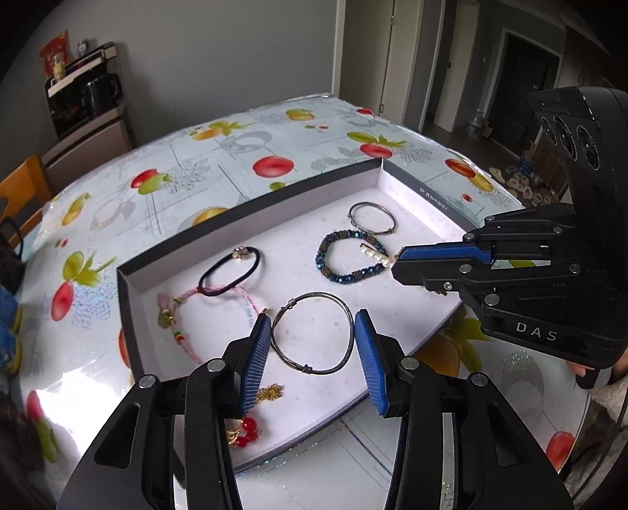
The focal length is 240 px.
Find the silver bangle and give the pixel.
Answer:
(313, 332)

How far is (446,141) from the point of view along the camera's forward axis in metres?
2.243

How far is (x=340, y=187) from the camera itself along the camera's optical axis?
0.814 feet

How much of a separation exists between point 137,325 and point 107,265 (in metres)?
0.119

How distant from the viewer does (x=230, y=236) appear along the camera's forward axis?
0.204 metres

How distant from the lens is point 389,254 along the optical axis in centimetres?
21.3

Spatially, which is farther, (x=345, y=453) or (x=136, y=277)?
(x=136, y=277)

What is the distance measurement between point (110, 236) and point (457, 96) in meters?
3.458

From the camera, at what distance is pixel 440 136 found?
2.313 meters

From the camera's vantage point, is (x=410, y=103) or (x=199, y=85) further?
(x=410, y=103)

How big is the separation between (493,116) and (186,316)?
4.232m

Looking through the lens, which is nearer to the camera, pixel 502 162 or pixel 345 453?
pixel 345 453

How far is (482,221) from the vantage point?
0.258m

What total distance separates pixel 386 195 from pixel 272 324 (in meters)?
0.196

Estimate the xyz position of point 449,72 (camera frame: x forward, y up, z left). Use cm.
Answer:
(197.6, 233.9, -168.4)

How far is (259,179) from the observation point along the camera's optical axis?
0.286m

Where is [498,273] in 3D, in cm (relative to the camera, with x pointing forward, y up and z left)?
(9.0, -0.6, -8.7)

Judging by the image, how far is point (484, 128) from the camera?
2511mm
